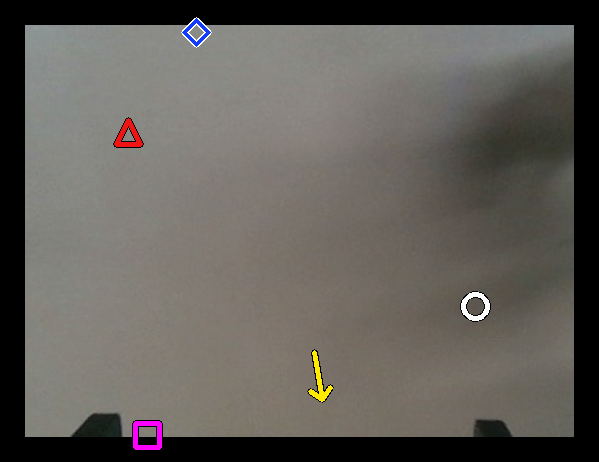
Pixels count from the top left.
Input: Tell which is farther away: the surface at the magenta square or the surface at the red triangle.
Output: surface at the magenta square
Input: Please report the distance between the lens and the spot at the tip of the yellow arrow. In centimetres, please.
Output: 58.8
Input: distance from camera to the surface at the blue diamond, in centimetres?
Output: 45.3
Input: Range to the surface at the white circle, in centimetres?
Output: 57.4
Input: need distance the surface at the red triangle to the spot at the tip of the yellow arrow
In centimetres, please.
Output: 31.1
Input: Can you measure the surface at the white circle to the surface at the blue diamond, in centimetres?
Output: 35.6
